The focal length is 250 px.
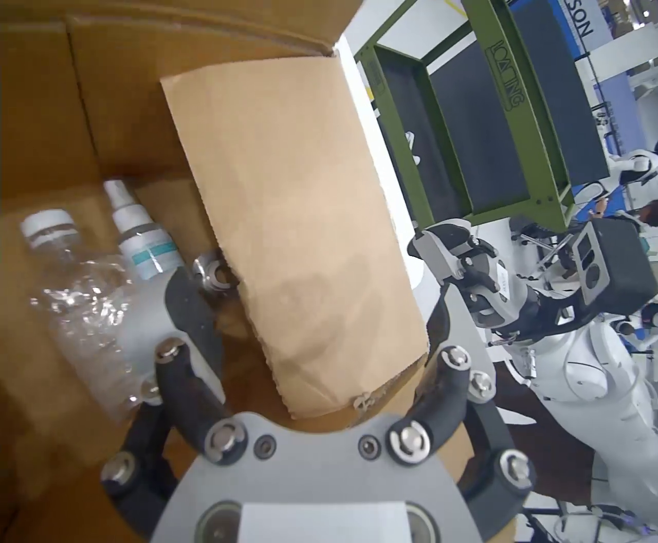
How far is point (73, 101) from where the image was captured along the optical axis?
0.116 metres

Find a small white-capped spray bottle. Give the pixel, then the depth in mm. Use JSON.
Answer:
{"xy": [140, 240], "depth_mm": 184}

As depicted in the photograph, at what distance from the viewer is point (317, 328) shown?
0.148 meters

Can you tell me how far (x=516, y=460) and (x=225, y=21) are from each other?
209 mm

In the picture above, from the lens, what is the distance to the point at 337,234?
0.153 metres

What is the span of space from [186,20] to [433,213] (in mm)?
899

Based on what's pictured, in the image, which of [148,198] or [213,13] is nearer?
[213,13]

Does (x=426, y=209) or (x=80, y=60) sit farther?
(x=426, y=209)

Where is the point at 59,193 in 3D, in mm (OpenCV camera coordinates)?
(-207, -64, 179)

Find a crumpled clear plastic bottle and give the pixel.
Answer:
(77, 308)

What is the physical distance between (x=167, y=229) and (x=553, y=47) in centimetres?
130.2

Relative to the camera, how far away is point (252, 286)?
13.8 centimetres

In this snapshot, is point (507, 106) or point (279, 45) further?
point (507, 106)

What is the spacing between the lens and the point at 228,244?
5.30 inches

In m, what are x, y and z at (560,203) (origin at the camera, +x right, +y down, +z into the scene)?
(0.519, -0.153, 0.500)

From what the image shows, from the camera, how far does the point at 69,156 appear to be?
15.2cm

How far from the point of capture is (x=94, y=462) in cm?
17.8

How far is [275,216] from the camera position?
14.2cm

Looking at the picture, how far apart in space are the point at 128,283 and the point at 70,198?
8.2 centimetres
